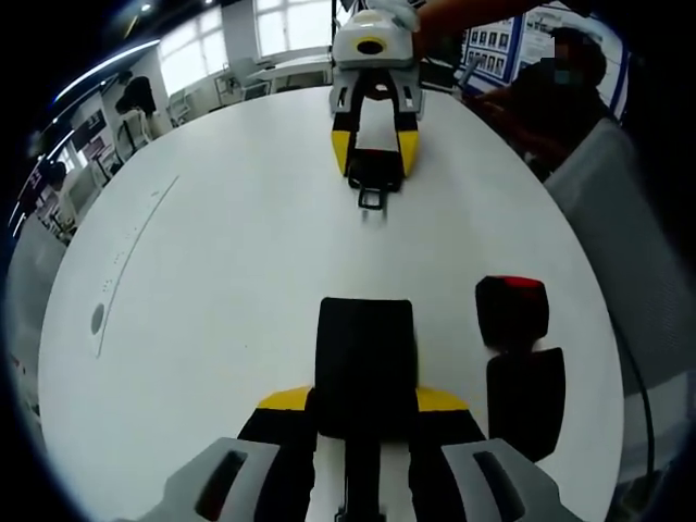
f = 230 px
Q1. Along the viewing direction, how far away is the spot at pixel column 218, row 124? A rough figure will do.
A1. roughly 38 cm

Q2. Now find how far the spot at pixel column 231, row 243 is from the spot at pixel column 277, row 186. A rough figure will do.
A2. roughly 8 cm

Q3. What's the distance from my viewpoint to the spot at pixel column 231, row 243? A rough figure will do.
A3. roughly 18 cm

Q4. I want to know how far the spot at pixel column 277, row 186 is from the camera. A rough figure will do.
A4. roughly 22 cm

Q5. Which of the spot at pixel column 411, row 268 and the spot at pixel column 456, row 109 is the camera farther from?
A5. the spot at pixel column 456, row 109

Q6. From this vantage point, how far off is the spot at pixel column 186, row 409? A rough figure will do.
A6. roughly 11 cm

